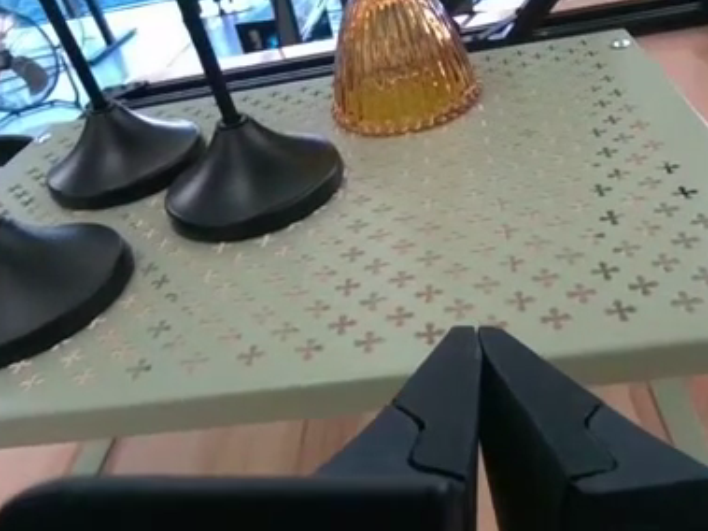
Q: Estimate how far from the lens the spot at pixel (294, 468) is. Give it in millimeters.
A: approximately 308 mm
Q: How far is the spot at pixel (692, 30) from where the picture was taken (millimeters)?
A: approximately 630 mm
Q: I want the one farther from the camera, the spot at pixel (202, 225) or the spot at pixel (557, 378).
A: the spot at pixel (202, 225)
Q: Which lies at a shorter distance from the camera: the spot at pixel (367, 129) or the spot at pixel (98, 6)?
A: the spot at pixel (367, 129)
